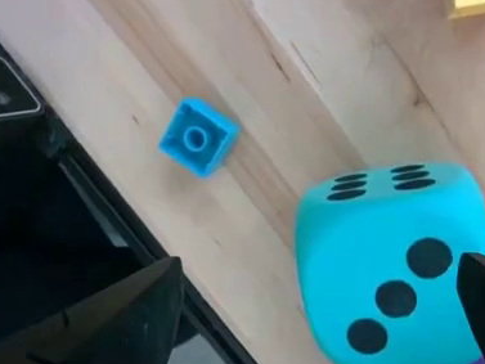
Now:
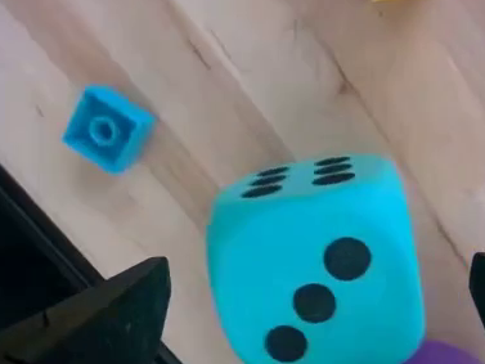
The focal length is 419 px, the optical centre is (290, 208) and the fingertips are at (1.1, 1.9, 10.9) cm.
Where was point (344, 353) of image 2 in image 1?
[422, 347]
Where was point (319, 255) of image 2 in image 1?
[402, 254]
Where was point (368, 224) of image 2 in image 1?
[450, 226]
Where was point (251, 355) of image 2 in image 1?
[333, 346]
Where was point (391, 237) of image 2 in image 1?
[472, 239]
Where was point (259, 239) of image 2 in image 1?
[346, 238]
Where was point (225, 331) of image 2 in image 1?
[311, 321]
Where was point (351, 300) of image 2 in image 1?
[431, 297]
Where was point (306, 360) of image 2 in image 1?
[385, 353]
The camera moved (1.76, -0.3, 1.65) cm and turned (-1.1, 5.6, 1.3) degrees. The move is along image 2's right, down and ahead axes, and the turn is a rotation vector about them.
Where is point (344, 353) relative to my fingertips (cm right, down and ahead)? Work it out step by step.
In image 1: (422, 347)
Lens distortion: small
With the camera's turn undone = (422, 347) rotated by (1.1, -5.6, -1.3) degrees = (380, 332)
Shift in x = 380 − 344 = 36 px
Pixels from centre = 380 − 290 = 90 px
Depth = (focal length × move right − pixels from centre × move ahead) / shift = (419 × 1.76 − 90 × 1.65) / 36 = (737.44 − 148.5) / 36 = 588.94 / 36 = 16.4 cm
Right of the camera = (x − centre x) × depth / focal length = (344 − 290) × 16.4 / 419 = 2.1 cm
Down from the camera = (y − centre y) × depth / focal length = (353 − 208) × 16.4 / 419 = 5.7 cm
Offset = (right, down, depth) − fingertips = (2.1, 5.7, 16.4) − (1.1, 1.9, 10.9) = (1.0, 3.8, 5.5) cm
Between the fingers? no
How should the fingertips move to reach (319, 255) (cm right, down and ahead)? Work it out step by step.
In image 1: (402, 254)
Lens distortion: small
With the camera's turn undone = (402, 254) rotated by (1.1, -5.6, -1.3) degrees = (360, 243)
Shift in x = 360 − 319 = 41 px
Pixels from centre = 360 − 290 = 70 px
Depth = (focal length × move right − pixels from centre × move ahead) / shift = (419 × 1.76 − 70 × 1.65) / 41 = (737.44 − 115.5) / 41 = 621.94 / 41 = 15.2 cm
Right of the camera = (x − centre x) × depth / focal length = (319 − 290) × 15.2 / 419 = 1.1 cm
Down from the camera = (y − centre y) × depth / focal length = (255 − 208) × 15.2 / 419 = 1.7 cm
Offset = (right, down, depth) − fingertips = (1.1, 1.7, 15.2) − (1.1, 1.9, 10.9) = (0.0, -0.2, 4.3) cm
Between the fingers? no
